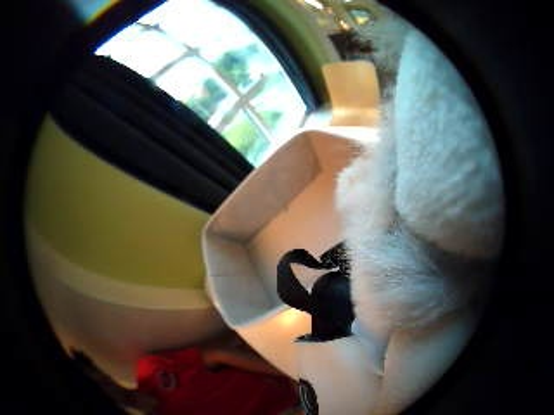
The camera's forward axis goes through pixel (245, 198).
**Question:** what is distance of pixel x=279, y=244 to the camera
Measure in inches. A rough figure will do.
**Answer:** 13 in

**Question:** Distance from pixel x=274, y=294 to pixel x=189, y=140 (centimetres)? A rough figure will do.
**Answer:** 64 cm

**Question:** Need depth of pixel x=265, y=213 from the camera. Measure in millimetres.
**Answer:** 356 mm

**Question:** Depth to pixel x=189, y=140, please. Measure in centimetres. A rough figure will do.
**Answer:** 54 cm

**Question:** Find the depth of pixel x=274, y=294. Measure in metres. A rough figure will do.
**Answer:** 0.27 m

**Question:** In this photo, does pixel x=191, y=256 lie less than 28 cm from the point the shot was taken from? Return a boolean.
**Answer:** False

